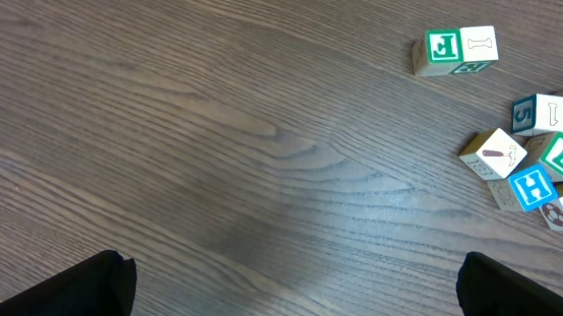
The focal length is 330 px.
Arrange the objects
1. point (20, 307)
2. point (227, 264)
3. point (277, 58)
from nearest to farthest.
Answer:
point (20, 307) < point (227, 264) < point (277, 58)

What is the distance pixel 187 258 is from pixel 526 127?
31.2 cm

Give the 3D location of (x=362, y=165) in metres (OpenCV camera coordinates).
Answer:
(0.072, 0.006, 0.294)

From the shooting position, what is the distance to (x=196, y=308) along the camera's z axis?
0.926 feet

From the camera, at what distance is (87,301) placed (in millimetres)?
80

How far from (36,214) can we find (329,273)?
26.6cm

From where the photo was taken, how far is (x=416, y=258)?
28.4 cm

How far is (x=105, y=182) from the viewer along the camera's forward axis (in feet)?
0.974

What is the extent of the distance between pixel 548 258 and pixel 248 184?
0.879ft

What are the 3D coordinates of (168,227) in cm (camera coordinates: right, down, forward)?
(-10.0, 6.1, 29.1)

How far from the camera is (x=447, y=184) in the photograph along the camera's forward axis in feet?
0.954

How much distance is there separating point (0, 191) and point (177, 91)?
0.183 metres

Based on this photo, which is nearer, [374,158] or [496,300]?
[496,300]

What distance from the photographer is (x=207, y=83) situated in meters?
0.306

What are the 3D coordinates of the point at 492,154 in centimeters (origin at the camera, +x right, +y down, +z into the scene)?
(17.1, -0.3, 26.4)

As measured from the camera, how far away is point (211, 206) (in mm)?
292

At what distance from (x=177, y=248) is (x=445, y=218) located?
0.236m

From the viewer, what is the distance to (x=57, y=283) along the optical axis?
0.073m

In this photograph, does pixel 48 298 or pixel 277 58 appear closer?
pixel 48 298

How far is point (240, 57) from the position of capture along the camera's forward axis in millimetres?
309

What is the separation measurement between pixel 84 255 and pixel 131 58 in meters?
0.184

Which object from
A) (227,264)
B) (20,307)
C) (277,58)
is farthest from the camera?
(277,58)

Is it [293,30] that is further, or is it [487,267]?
[293,30]
